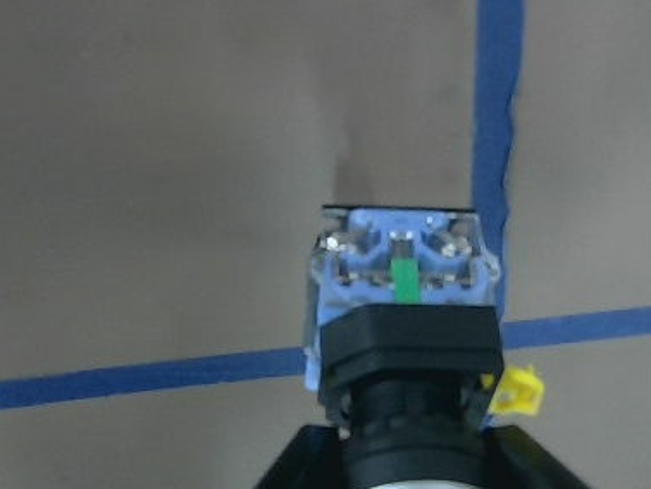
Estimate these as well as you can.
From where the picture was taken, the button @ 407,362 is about 14.1cm away.
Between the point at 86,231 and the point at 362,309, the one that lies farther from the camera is the point at 86,231.
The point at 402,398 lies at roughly 14.1cm from the camera.
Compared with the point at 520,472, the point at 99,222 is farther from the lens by 7.6cm.
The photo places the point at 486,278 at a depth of 15.7cm.
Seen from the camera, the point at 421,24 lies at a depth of 18.1cm.
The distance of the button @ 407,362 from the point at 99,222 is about 9.8cm.
